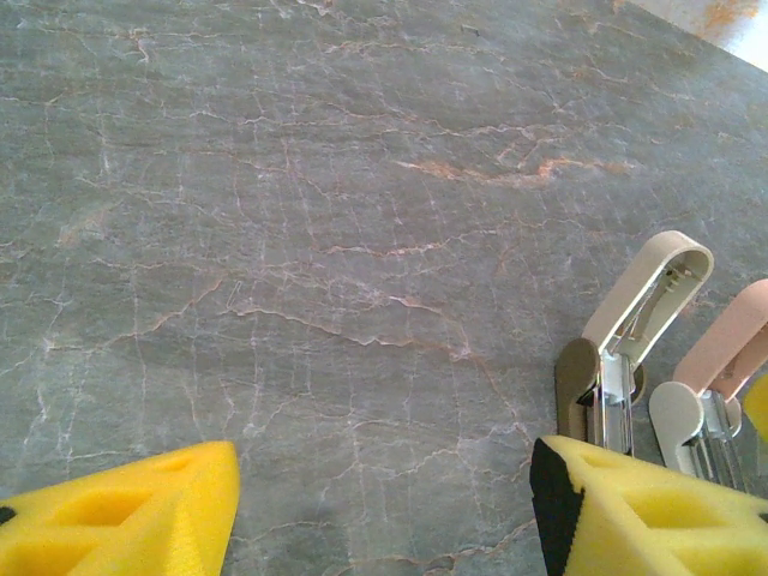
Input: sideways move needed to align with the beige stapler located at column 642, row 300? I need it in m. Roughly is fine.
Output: Right 0.11 m.
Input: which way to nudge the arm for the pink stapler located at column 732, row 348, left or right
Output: Right.
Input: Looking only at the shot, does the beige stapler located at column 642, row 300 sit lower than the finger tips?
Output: No.
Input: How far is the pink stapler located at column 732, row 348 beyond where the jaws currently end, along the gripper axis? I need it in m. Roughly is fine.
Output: ~0.10 m.
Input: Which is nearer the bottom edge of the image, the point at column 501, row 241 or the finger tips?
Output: The finger tips.
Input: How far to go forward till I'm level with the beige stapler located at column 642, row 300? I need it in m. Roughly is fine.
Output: ~0.10 m.
